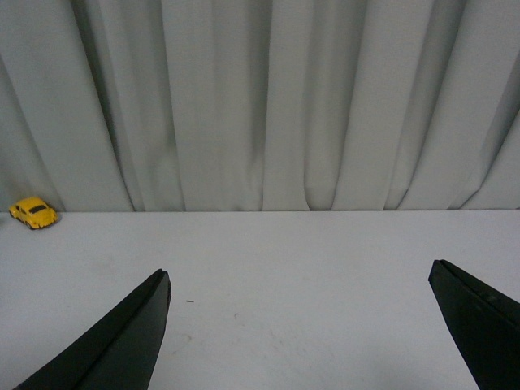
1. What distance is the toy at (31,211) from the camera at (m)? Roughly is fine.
0.56 m
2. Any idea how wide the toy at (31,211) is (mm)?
50 mm
